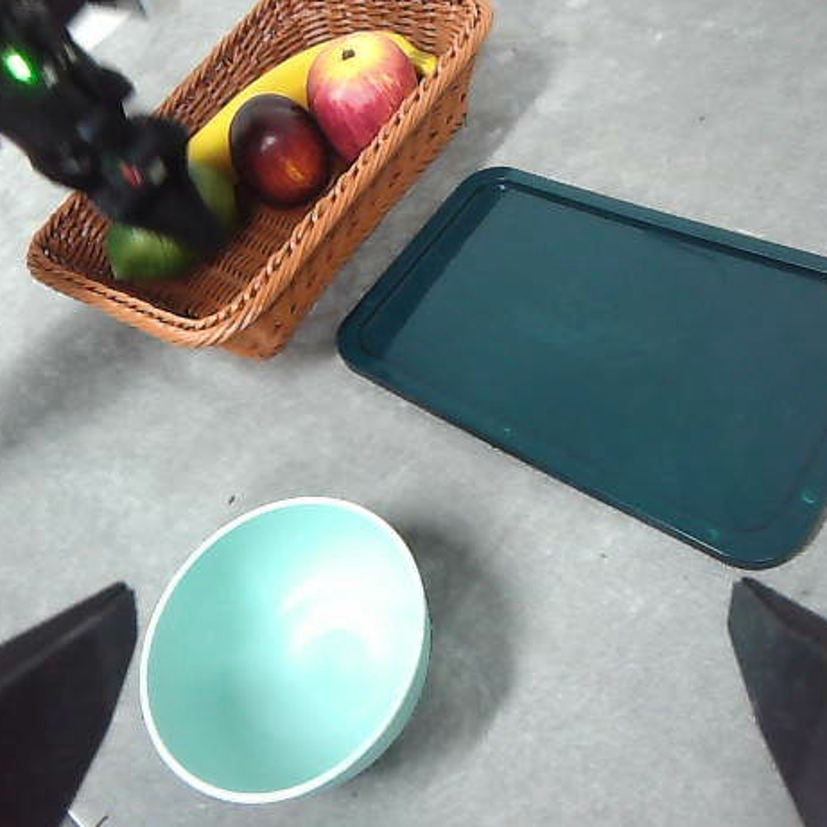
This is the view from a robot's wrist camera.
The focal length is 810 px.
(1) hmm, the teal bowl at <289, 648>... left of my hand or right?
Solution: left
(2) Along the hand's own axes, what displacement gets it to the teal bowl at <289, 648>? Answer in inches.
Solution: left: 2.6 in, down: 6.5 in, forward: 8.0 in
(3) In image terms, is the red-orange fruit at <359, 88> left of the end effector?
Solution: yes
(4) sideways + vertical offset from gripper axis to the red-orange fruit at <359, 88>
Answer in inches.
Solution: left: 1.7 in, up: 3.0 in
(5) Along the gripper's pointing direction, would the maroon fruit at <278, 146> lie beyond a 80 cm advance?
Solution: no
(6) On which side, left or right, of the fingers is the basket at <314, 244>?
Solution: left
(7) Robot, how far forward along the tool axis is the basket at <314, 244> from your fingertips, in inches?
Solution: approximately 13.2 in
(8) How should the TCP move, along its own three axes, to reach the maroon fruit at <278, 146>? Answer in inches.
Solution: left: 3.6 in, up: 1.8 in, forward: 16.2 in
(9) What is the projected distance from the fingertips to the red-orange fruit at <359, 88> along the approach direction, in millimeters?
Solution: approximately 414 mm
